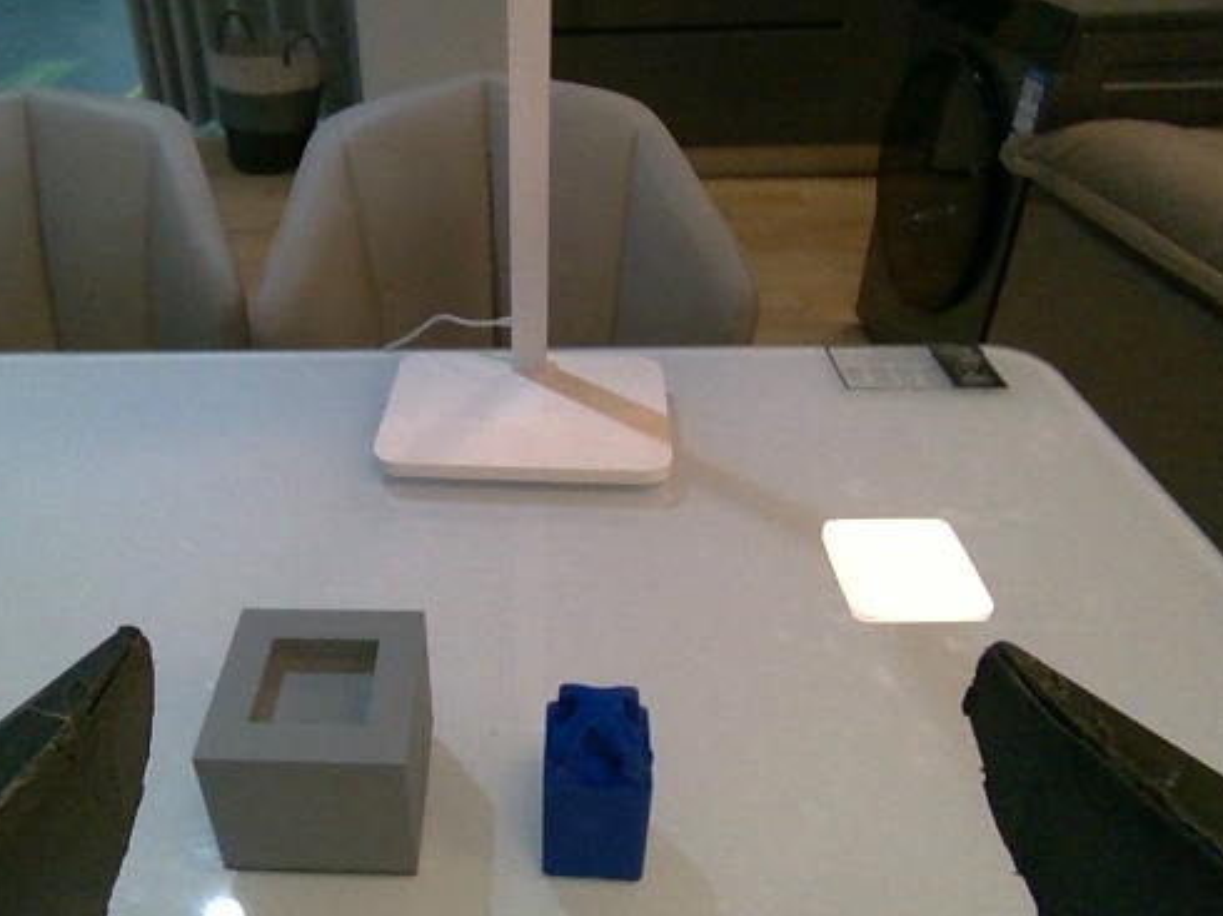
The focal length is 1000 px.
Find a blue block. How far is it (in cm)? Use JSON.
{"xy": [597, 782], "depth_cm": 41.3}
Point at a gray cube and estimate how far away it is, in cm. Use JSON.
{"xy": [320, 742], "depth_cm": 41.4}
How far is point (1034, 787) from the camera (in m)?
0.089
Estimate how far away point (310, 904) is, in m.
0.438
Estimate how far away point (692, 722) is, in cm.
52.4
